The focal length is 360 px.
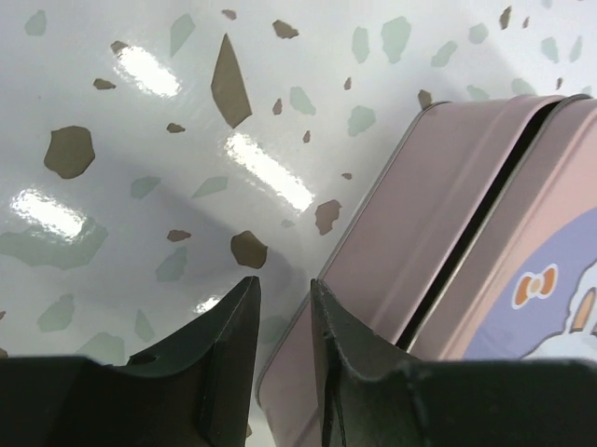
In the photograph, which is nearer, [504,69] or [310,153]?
[310,153]

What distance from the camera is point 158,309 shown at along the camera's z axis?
0.150 m

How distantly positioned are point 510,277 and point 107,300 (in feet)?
0.478

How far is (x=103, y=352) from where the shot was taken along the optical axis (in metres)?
0.146

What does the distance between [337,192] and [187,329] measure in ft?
0.315

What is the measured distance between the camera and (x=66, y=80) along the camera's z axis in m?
0.119

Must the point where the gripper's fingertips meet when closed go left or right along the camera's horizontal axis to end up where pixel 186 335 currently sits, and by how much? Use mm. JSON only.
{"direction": "left", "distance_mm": 20}

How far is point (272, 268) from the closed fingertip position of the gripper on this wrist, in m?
0.018

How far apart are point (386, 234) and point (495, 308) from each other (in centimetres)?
4.7

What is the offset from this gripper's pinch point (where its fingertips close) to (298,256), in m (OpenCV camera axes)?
(0.006, -0.011, 0.019)

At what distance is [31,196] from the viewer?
4.86 inches

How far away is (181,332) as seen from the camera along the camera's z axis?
0.089m

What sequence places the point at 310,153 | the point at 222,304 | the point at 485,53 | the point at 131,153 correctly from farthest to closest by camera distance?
1. the point at 485,53
2. the point at 310,153
3. the point at 131,153
4. the point at 222,304

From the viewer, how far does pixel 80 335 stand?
0.141 meters

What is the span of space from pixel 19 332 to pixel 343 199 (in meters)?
0.139

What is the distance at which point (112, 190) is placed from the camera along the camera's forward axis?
132 mm

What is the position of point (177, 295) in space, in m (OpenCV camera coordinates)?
(-0.053, 0.029, 0.151)

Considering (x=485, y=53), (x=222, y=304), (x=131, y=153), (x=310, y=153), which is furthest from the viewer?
(x=485, y=53)

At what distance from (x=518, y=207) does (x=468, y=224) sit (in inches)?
0.61

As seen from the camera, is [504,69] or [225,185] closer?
[225,185]

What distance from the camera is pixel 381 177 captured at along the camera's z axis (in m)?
0.173

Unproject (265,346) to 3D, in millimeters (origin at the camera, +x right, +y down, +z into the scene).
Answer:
(-19, 57, 173)

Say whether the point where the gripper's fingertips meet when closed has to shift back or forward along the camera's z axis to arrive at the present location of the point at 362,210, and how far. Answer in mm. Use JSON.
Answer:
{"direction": "forward", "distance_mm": 25}

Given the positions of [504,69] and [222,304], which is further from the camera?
[504,69]

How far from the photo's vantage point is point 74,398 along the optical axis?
0.104 ft

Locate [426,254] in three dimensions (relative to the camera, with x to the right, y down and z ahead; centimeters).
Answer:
(4.2, 1.0, 12.6)

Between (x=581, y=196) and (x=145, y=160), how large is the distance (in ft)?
0.493
